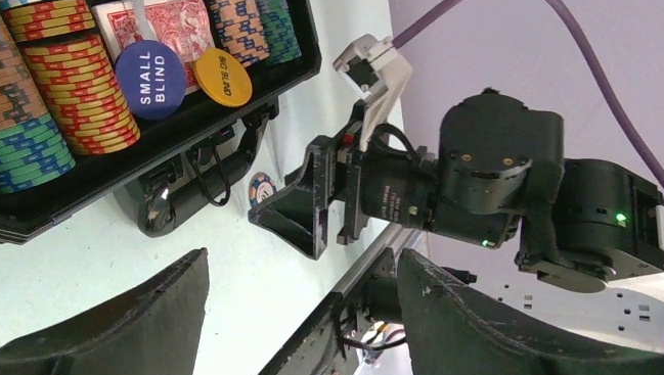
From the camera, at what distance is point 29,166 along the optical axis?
0.19 m

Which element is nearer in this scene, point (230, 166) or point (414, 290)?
point (414, 290)

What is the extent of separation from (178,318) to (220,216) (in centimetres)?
26.5

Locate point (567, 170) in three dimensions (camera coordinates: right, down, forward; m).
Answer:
(0.161, -0.012, 0.310)

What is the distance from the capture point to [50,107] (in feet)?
0.70

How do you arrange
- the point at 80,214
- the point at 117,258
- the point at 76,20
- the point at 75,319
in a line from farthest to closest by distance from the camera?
the point at 117,258 → the point at 80,214 → the point at 76,20 → the point at 75,319

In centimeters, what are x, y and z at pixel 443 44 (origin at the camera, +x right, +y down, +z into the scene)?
(18.4, -23.8, 75.3)

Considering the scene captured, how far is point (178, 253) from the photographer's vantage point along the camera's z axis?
1.066 ft

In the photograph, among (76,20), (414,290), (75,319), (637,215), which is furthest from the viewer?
(637,215)

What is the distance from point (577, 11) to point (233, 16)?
552 millimetres

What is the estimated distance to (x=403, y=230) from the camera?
77.9 cm

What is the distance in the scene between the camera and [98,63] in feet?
0.72

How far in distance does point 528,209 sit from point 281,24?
24.3cm

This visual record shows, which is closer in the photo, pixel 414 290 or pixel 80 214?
pixel 414 290

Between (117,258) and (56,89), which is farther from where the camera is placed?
(117,258)

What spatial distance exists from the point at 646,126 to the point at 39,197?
767 mm

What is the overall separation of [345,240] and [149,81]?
18.8 cm

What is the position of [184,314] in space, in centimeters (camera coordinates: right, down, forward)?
(-3.9, 3.3, 11.3)

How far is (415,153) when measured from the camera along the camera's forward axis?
0.34 m

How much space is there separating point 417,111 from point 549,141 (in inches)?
21.99

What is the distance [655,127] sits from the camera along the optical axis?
0.67 meters

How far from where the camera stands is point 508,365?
67 mm

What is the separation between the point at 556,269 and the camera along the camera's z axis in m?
0.30
